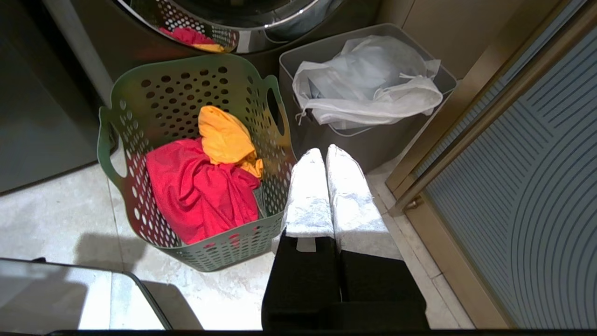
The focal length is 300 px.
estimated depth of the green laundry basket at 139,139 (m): 0.63
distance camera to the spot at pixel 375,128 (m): 0.64
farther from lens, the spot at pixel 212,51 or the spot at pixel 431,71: spot at pixel 431,71
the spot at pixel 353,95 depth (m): 0.61
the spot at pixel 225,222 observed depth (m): 0.64
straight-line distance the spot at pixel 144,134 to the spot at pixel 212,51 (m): 0.23
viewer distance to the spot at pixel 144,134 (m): 0.65
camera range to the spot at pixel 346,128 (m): 0.60
